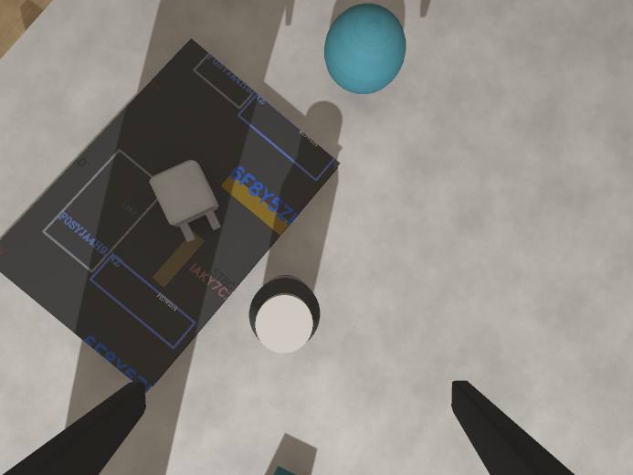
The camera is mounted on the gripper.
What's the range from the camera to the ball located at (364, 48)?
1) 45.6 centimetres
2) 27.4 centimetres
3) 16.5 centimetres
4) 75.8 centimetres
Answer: 2
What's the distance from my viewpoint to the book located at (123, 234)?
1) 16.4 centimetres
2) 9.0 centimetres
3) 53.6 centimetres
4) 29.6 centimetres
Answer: 4
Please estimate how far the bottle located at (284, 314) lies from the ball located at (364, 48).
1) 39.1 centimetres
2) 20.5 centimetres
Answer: 2
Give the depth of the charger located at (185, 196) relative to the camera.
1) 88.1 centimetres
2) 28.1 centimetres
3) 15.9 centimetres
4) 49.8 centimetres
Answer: 2
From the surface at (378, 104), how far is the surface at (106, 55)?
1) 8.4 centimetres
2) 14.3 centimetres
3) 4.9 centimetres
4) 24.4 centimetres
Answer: 4
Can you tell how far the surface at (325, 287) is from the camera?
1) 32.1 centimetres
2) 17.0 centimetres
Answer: 1
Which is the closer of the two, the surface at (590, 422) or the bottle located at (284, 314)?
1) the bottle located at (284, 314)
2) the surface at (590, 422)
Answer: 1
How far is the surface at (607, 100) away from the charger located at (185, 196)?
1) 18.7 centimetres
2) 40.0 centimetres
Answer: 2
